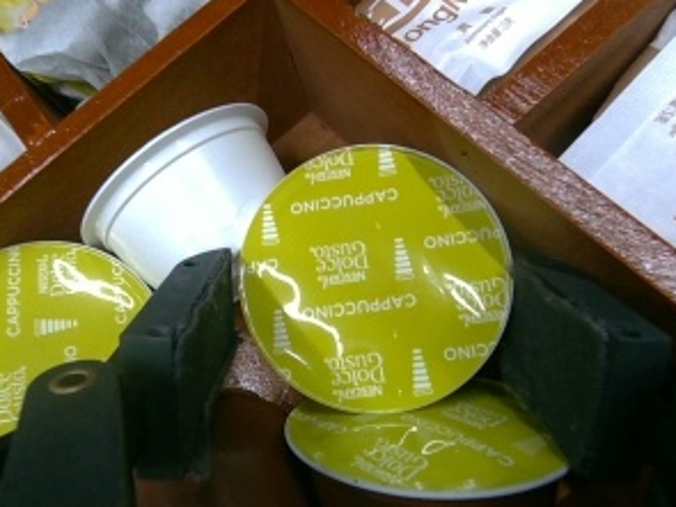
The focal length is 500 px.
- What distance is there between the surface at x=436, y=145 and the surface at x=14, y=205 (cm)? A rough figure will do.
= 9
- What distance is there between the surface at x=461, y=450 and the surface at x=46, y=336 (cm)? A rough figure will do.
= 9
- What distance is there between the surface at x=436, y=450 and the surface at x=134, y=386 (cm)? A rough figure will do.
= 5
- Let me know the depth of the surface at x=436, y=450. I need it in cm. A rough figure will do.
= 8
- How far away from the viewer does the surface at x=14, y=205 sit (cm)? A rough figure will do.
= 11
